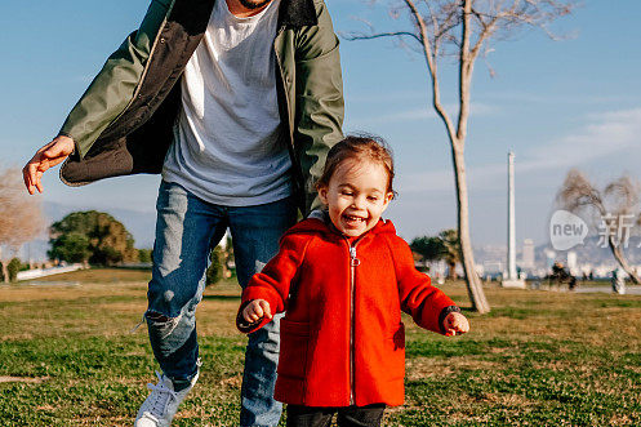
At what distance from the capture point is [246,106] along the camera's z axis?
3559mm

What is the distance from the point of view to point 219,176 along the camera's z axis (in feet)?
11.8

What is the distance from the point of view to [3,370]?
695 cm

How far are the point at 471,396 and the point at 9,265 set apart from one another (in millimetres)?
52961

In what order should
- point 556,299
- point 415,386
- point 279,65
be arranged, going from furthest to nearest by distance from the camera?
1. point 556,299
2. point 415,386
3. point 279,65

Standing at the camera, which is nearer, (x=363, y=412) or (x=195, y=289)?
(x=363, y=412)

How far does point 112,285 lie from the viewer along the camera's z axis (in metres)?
40.5

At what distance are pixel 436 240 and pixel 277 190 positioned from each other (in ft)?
223

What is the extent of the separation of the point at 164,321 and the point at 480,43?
13.7 metres

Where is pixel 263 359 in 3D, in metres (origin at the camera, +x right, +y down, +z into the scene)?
(-0.26, 0.66, 3.60)

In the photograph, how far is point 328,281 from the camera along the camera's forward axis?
2.72 meters

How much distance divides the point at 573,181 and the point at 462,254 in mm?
46396

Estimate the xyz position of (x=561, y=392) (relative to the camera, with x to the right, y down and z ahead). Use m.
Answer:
(1.74, 1.30, 5.75)

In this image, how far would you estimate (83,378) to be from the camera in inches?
255

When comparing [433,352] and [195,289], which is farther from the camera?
[433,352]

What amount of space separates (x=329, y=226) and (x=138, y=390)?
136 inches

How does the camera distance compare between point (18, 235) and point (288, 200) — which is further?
point (18, 235)

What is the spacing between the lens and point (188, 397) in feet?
17.8

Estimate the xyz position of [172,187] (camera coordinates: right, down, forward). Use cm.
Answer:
(-67, -12, 362)

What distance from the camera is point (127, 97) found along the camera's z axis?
3.40 meters

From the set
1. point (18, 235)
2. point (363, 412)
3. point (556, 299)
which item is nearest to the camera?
point (363, 412)

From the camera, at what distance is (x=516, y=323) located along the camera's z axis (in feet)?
43.5
